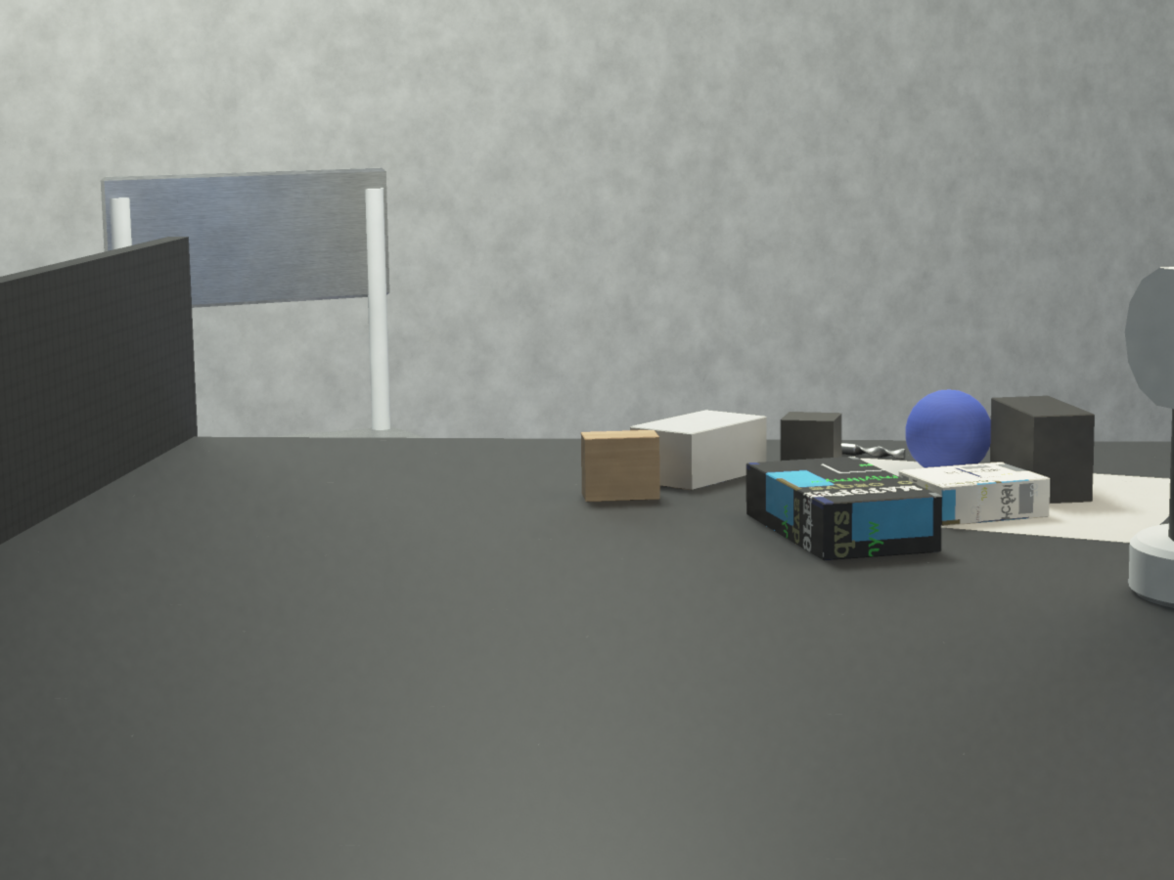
Depth order question: does the spot at pixel (629, 83) come after the spot at pixel (753, 498) going away from the camera? Format: JSON
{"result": true}
does the ball @ (948, 430) sit further than 12 ft away from the lens
Format: JSON
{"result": false}
Tell me: the spot at pixel (602, 472) or the spot at pixel (603, 140), which is nearer the camera? Format: JSON
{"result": "spot at pixel (602, 472)"}
Give me the difference in range between the box @ (1046, 443) and the spot at pixel (1168, 304), the first being farther. Give it in feet. Format: JSON
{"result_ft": 1.1}
Which is closer: the spot at pixel (667, 425), the spot at pixel (1084, 362)? Format: JSON
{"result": "spot at pixel (667, 425)"}
Length of the straight line joining the ball @ (948, 430) and the box @ (1046, 443) (feet)? Format: JSON
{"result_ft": 0.4}
dist the spot at pixel (1084, 362) to the spot at pixel (629, 83) (feet)? Format: JSON
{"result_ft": 4.4}
